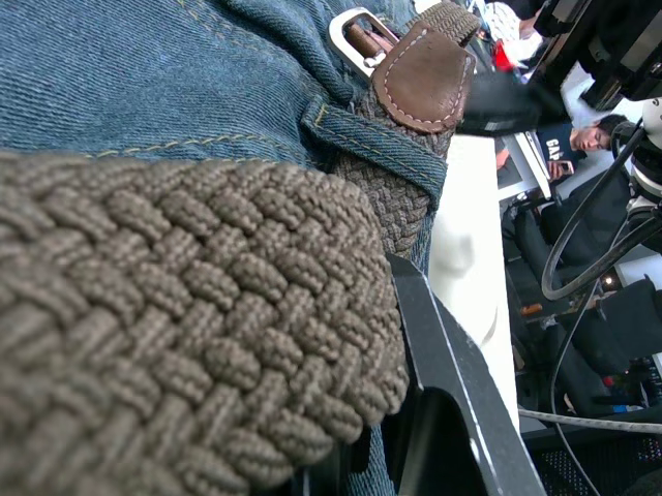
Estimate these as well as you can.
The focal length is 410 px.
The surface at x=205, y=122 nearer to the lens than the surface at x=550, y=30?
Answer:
yes
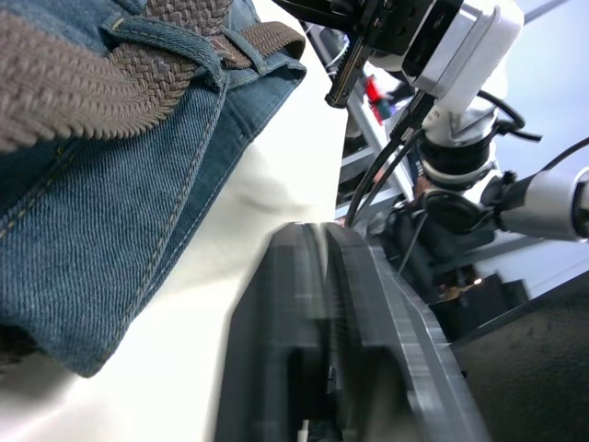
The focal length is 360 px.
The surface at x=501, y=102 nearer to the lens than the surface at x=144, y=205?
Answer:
no
